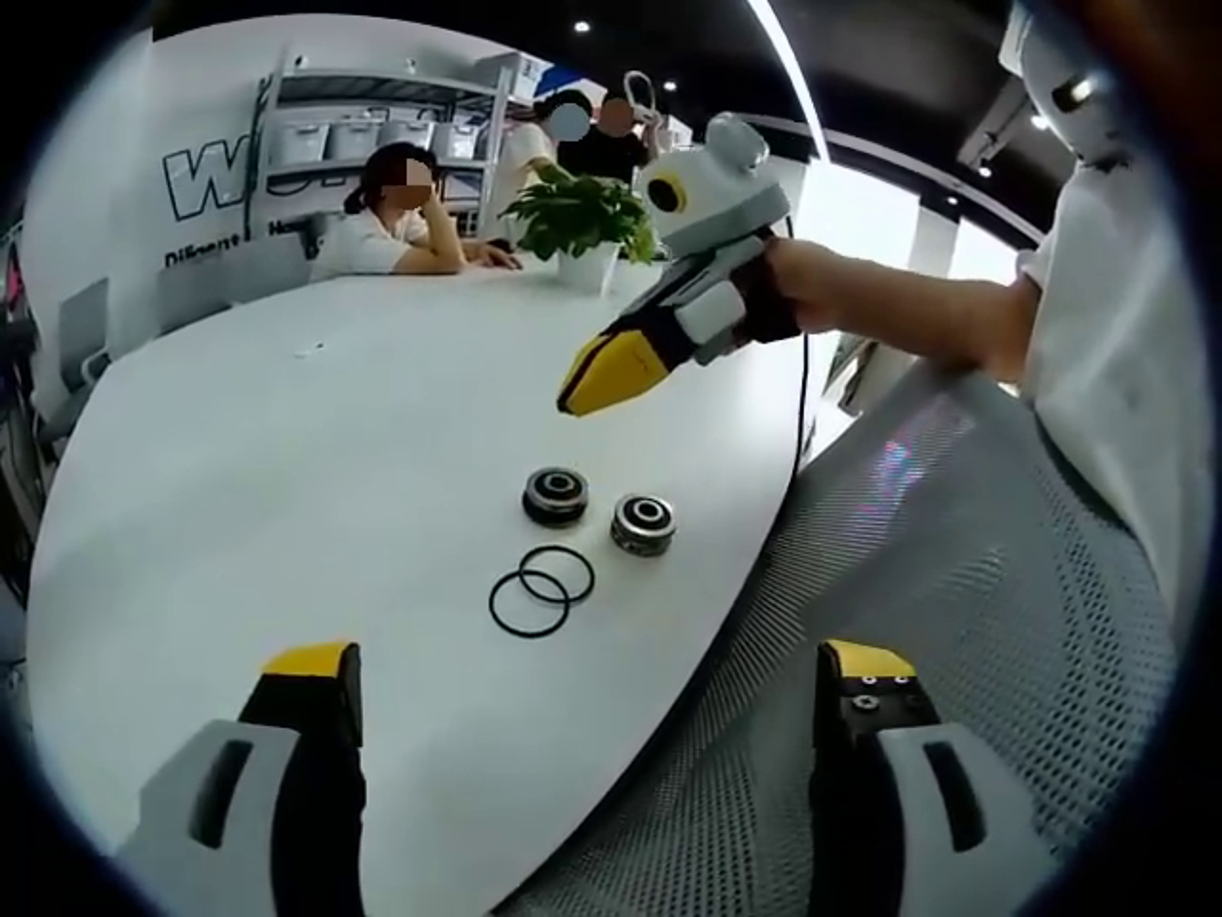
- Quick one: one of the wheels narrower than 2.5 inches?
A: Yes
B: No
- A: Yes
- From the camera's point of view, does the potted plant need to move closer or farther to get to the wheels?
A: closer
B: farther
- A: closer
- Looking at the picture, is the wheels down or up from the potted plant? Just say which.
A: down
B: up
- A: down
